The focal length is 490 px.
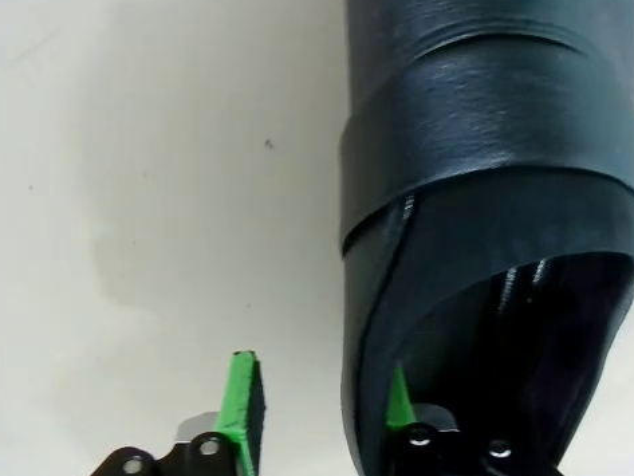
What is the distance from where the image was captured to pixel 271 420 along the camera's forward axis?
0.215 m

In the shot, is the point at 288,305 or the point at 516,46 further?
the point at 288,305

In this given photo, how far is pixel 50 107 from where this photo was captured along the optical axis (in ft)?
0.467

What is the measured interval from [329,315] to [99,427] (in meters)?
0.130

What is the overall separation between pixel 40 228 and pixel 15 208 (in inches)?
0.51

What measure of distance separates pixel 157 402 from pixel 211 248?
86mm

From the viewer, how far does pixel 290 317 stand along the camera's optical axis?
0.619ft

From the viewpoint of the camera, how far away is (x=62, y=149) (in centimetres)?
15.0

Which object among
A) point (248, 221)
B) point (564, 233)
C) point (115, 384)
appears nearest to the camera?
point (564, 233)

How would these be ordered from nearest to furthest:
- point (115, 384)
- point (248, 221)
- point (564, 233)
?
point (564, 233), point (248, 221), point (115, 384)

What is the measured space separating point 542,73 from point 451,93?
20mm

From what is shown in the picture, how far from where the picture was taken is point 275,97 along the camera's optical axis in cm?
15.0

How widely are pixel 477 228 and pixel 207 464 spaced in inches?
2.90

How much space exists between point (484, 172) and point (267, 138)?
8.7 centimetres

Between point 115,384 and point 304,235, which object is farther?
point 115,384

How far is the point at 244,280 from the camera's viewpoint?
0.590 feet

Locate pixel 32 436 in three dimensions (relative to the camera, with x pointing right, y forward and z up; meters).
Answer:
(-0.152, 0.213, -0.104)

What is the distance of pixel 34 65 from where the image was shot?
0.135 metres

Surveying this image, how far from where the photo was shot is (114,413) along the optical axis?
20.7cm

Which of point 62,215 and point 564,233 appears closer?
point 564,233

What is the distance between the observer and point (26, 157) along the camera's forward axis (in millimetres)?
149

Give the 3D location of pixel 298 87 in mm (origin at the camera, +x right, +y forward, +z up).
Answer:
(-6, 149, 48)

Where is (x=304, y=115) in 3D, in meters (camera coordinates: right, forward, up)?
(-0.004, 0.153, 0.039)
